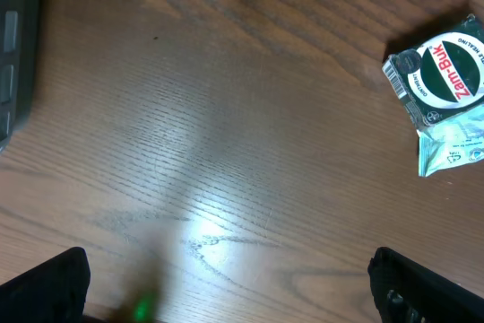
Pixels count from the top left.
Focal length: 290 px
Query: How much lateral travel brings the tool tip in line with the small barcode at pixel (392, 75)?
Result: 13.2 cm to the right
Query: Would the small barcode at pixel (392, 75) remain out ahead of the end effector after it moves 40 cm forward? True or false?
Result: false
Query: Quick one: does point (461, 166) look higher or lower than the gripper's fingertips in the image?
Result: higher
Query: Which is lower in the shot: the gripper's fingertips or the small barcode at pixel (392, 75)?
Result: the gripper's fingertips
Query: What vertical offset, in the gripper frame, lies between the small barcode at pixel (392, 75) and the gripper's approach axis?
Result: 3.3 cm up
